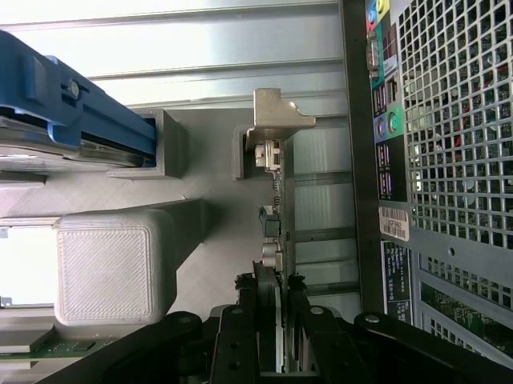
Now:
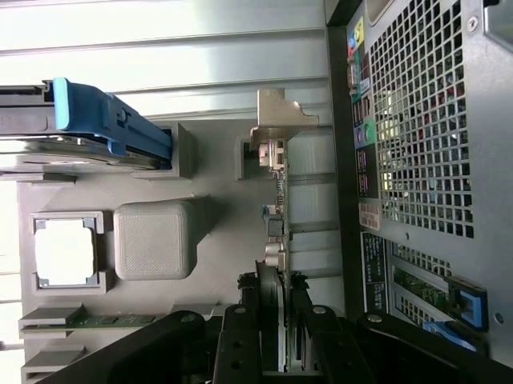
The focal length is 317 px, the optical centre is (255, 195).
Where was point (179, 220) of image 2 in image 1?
[147, 238]
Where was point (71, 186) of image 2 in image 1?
[41, 187]
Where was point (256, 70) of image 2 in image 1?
[257, 51]
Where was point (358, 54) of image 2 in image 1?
[381, 29]
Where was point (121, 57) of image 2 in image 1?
[100, 36]
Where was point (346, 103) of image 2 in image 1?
[364, 89]
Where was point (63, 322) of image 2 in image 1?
[27, 349]
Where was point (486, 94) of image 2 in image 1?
out of view
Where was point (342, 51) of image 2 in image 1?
[360, 27]
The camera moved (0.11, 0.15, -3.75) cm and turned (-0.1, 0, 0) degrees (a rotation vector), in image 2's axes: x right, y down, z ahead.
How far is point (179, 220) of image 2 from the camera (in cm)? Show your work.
Match in image 1: (147, 238)
Lens distortion: small
Without the rotation = (147, 238) rotated by (0.1, 0, 0) degrees = (147, 237)
Disparity in x = 147 − 179 = -32 px
Pixels from centre = 147 − 255 = -108 px
Depth = (focal length × move right − pixels from centre × move ahead) ÷ disparity = (317 × 0.11 − (-108) × (-3.75)) ÷ (-32) = (34.87 − 405) ÷ (-32) = -370.13 ÷ (-32) = 11.6 cm
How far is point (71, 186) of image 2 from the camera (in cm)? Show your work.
Match in image 1: (41, 187)
Lens distortion: small
Without the rotation = (41, 187) rotated by (0.1, 0, 0) degrees = (41, 186)
Disparity in x = 41 − 71 = -30 px
Pixels from centre = 41 − 255 = -214 px
Depth = (focal length × move right − pixels from centre × move ahead) ÷ disparity = (317 × 0.11 − (-214) × (-3.75)) ÷ (-30) = (34.87 − 802.5) ÷ (-30) = -767.63 ÷ (-30) = 25.6 cm
